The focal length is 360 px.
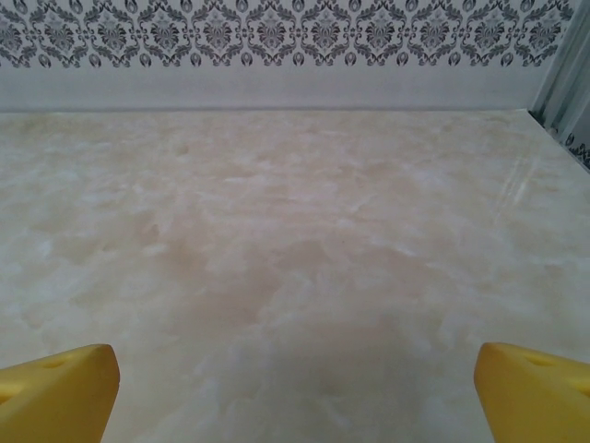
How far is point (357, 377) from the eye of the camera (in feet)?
0.617

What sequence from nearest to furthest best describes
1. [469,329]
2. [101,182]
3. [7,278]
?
[469,329] → [7,278] → [101,182]

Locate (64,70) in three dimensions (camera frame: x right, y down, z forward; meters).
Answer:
(-0.275, -0.184, 0.427)

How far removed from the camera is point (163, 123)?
15.48 inches

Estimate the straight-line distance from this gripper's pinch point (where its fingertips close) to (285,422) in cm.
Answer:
9.9

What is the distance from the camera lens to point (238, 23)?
0.394 m

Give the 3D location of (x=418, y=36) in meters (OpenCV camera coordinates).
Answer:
(0.138, -0.210, 0.400)

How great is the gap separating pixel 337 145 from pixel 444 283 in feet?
0.586

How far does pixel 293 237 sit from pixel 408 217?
0.091 m

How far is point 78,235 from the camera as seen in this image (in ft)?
0.876

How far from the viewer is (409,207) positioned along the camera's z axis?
0.288m

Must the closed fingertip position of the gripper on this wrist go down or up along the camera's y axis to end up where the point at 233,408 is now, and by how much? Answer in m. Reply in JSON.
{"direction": "down", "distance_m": 0.055}

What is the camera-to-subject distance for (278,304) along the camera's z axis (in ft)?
0.729

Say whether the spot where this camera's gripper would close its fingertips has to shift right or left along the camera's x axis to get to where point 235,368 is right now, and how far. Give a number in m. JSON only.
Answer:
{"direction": "left", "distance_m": 0.032}

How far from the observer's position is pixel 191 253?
25.3 cm

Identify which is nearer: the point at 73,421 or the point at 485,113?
the point at 73,421

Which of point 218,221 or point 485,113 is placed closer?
point 218,221

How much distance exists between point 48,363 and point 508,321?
0.224 metres

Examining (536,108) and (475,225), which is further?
(536,108)

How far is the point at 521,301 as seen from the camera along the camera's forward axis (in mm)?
222

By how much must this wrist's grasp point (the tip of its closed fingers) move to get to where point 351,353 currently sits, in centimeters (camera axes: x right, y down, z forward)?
(3.0, 3.4, 10.5)

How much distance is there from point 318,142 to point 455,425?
265mm

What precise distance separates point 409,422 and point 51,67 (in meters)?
0.511

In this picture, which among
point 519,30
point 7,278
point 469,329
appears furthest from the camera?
point 519,30

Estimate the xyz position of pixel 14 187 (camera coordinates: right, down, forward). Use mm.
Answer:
(-243, -33, 310)

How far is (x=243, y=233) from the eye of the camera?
0.266m

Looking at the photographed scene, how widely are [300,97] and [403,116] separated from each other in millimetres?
127
